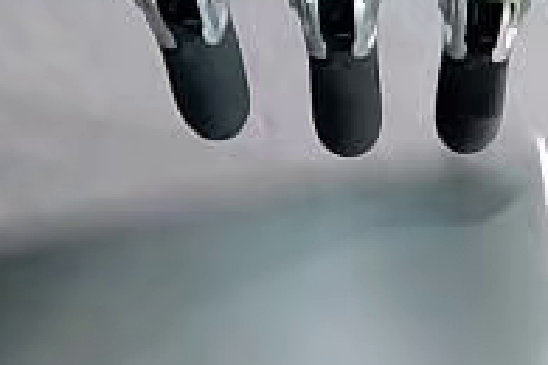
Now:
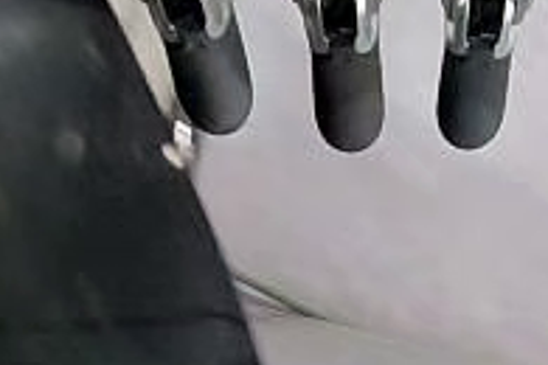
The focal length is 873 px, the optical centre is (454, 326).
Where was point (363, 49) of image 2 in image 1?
on the gripper
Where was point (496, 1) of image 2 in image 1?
on the gripper
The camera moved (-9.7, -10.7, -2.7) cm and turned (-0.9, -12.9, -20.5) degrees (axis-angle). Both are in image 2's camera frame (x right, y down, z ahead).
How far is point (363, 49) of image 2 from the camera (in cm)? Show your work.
In image 1: it moves with the camera, so can't triangulate
Depth ≈ 17.4 cm
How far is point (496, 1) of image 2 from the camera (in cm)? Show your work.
In image 1: it moves with the camera, so can't triangulate
Depth ≈ 14.0 cm
